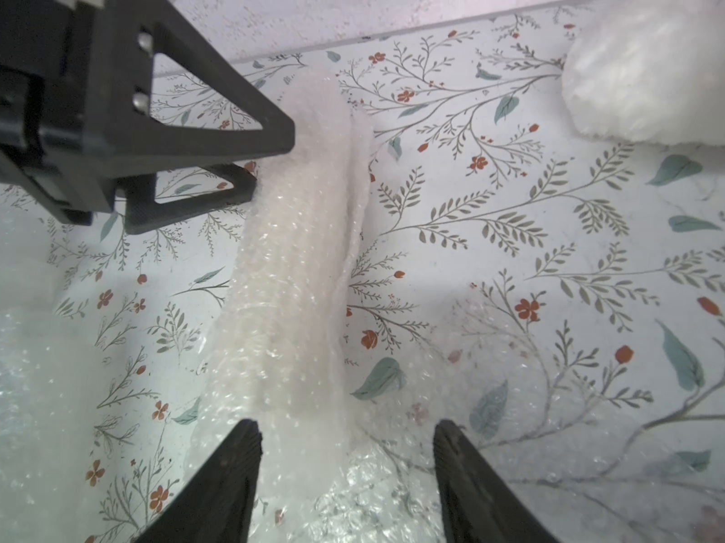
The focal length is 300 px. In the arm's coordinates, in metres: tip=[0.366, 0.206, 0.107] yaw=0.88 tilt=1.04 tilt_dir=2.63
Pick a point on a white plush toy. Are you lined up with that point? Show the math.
White plush toy: pixel (674, 70)
Spot straight below the gripper: (392, 452)
Offset right in the picture ≈ 0.166 m
Offset up in the picture ≈ 0.157 m
Picture right, in the arm's axes = (cos(yaw), sin(yaw)) = (cos(0.88), sin(0.88)) = (0.637, 0.771)
Picture up, in the arm's axes = (-sin(yaw), cos(yaw)) = (-0.771, 0.637)
Move = offset right × picture right + offset up × picture up = 0.166 × (0.637, 0.771) + 0.157 × (-0.771, 0.637) = (-0.015, 0.228) m
New position = tip + move = (0.366, 0.206) + (-0.015, 0.228) = (0.351, 0.434) m
Length of the move = √((-0.015)² + 0.228²) = 0.228 m
Lined up (within 0.02 m)? 0.228 ≥ 0.02, so no
